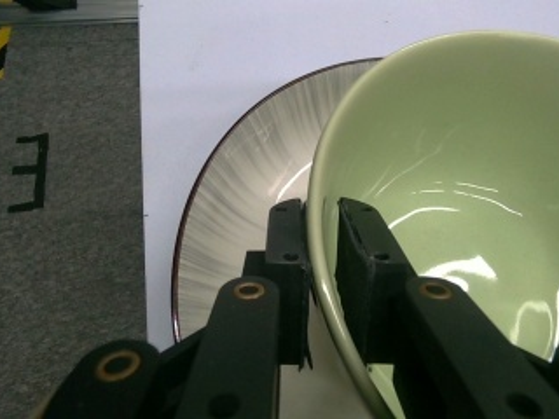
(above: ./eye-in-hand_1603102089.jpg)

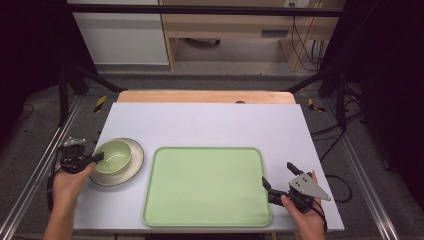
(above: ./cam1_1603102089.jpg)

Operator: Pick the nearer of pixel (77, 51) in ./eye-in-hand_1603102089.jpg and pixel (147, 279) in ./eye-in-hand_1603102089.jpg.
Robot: pixel (147, 279) in ./eye-in-hand_1603102089.jpg
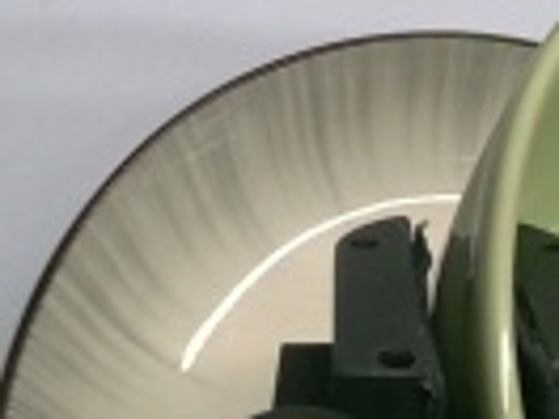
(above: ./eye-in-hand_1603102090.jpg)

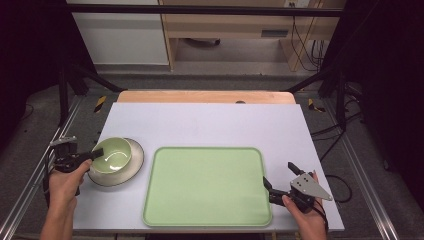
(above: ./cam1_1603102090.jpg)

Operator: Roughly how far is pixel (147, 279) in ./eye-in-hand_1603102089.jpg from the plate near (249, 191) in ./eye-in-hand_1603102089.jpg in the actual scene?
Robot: 50 mm
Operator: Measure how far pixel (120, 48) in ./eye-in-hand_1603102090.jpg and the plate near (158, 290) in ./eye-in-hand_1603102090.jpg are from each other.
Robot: 68 mm
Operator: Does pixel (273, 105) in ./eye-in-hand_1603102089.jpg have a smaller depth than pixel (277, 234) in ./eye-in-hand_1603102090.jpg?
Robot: yes
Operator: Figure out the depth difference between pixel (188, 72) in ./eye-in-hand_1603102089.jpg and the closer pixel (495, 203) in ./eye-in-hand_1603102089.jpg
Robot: 46 mm
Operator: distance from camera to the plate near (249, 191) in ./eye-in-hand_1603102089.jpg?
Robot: 141 mm
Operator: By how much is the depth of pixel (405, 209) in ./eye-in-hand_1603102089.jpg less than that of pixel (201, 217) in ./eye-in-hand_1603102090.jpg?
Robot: 25 mm
